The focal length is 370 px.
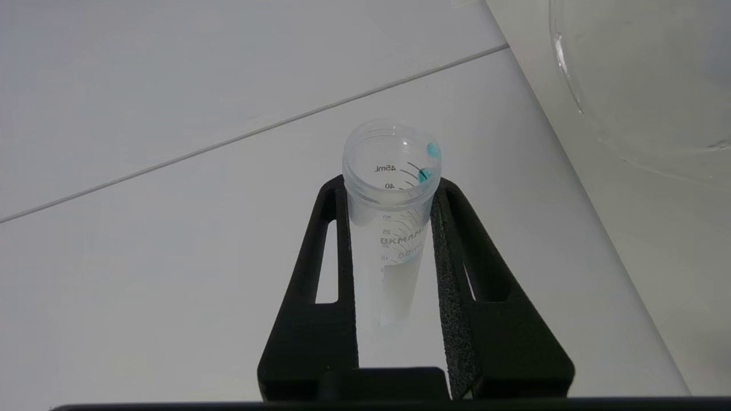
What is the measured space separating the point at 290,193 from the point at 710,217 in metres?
0.342

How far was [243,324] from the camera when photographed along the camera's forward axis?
0.362 meters

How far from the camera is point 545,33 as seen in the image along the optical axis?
329 millimetres

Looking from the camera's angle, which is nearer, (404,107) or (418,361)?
(418,361)

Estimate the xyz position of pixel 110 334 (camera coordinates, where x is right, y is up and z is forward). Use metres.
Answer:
(-0.262, -0.138, 0.380)

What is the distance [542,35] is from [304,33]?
26.3 cm

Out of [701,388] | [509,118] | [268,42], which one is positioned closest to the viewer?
[701,388]

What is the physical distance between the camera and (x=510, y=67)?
1.305ft

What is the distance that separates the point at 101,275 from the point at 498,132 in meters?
0.452

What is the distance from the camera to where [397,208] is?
0.113 metres

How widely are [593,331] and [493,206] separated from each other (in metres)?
0.137

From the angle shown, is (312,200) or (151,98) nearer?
(312,200)

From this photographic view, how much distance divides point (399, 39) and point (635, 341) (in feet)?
1.238

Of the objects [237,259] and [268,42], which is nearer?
[237,259]

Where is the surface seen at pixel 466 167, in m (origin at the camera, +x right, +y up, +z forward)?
(0.106, 0.036, 0.374)

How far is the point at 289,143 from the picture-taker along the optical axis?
40.7 centimetres

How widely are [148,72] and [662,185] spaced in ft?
1.789

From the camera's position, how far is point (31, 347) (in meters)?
0.390

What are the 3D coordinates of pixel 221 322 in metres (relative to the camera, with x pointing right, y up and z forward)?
(-0.139, -0.119, 0.366)

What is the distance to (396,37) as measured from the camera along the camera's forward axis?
0.424 m

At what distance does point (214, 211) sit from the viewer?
1.308ft

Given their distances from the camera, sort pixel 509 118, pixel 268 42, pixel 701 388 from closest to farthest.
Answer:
pixel 701 388
pixel 509 118
pixel 268 42

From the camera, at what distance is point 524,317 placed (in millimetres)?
74
